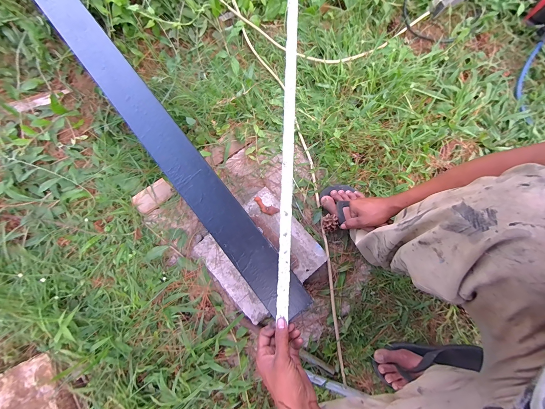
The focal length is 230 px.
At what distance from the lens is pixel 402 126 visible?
0.663 metres

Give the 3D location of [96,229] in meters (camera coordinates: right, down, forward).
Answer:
(-0.509, 0.072, 0.669)

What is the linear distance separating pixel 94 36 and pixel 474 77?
1.043 meters

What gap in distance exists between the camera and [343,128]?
664 mm

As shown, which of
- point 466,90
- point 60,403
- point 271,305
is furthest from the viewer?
point 466,90

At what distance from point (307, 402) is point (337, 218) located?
1.291ft

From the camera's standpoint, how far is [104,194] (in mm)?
660

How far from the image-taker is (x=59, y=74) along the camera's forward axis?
803mm

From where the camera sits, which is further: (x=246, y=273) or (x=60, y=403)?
(x=60, y=403)

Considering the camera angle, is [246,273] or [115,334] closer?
[246,273]

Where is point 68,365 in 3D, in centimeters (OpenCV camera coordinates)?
(-49.5, 39.1, 56.2)

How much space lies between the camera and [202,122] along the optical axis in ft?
2.198

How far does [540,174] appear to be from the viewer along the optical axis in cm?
19.7

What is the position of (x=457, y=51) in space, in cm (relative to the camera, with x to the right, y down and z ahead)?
(59.1, -48.8, 73.8)

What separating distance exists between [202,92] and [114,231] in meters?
0.480

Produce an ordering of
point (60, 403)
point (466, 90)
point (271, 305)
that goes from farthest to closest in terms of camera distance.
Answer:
point (466, 90) → point (60, 403) → point (271, 305)

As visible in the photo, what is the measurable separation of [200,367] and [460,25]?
4.183 feet

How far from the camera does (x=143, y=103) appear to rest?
46.8cm

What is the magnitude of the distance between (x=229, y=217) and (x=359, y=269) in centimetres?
40.9

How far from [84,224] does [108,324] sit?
0.289 meters

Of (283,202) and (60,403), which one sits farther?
(60,403)

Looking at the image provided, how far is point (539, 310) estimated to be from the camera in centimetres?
20.4

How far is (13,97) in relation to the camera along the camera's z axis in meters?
0.738
